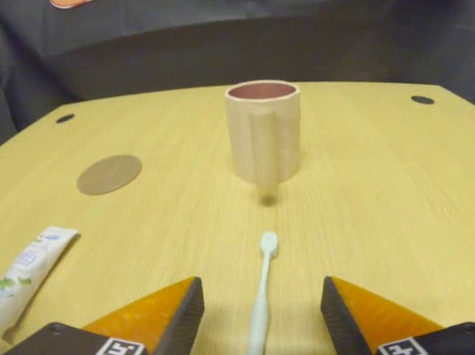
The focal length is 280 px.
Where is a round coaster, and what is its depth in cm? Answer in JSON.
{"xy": [115, 170], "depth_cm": 31.1}
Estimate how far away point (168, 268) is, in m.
0.185
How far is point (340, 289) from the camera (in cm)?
12.5
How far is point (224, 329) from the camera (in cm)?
14.1
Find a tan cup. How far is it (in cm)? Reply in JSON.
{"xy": [261, 101], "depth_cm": 21.9}
